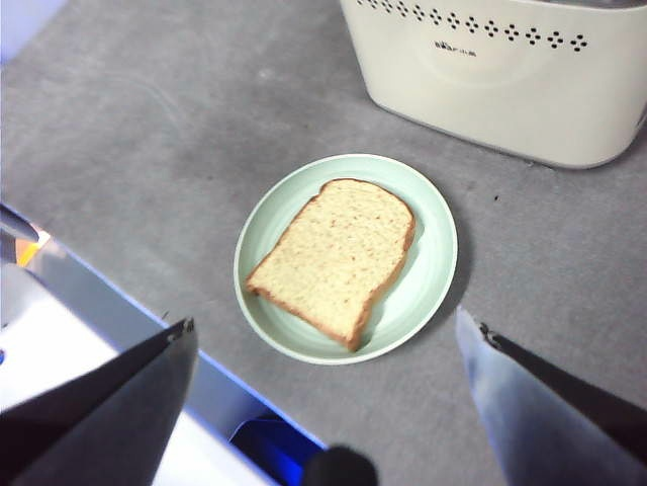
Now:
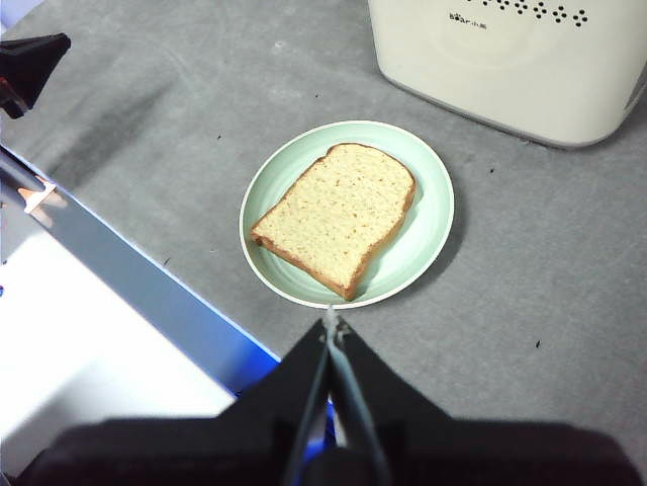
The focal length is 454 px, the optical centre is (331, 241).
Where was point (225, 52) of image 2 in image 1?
[211, 85]
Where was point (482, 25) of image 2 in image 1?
[471, 53]
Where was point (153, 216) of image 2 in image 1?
[148, 267]
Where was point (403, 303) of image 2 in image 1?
[411, 350]
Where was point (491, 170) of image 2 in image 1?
[495, 197]
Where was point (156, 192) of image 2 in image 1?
[149, 242]
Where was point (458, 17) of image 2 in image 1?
[444, 45]
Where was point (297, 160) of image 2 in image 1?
[290, 200]
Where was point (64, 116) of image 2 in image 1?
[54, 166]
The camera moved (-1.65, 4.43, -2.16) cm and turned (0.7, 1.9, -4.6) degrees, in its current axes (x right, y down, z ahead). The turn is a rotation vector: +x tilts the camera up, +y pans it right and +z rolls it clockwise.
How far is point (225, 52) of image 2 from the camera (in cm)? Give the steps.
Same point in image 1: (211, 85)
Lens distortion: small
Without the rotation = (211, 85) rotated by (-0.7, -1.9, 4.6) degrees = (208, 80)
Disparity in y = 80 - 52 = 28 px
Pixels from centre = 80 - 241 = -161 px
Depth = (focal length · move down - pixels from centre · move ahead) / disparity = (454 · 4.43 - (-161) · (-2.16)) / 28 = (2011.22 - 347.76) / 28 = 1663.46 / 28 = 59.4 cm
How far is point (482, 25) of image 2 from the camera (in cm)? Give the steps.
Same point in image 1: (471, 53)
Lens distortion: small
Without the rotation = (471, 53) rotated by (-0.7, -1.9, 4.6) degrees = (468, 72)
Disparity in y = 72 - 25 = 47 px
Pixels from centre = 72 - 241 = -169 px
Depth = (focal length · move down - pixels from centre · move ahead) / disparity = (454 · 4.43 - (-169) · (-2.16)) / 47 = (2011.22 - 365.04) / 47 = 1646.18 / 47 = 35.0 cm
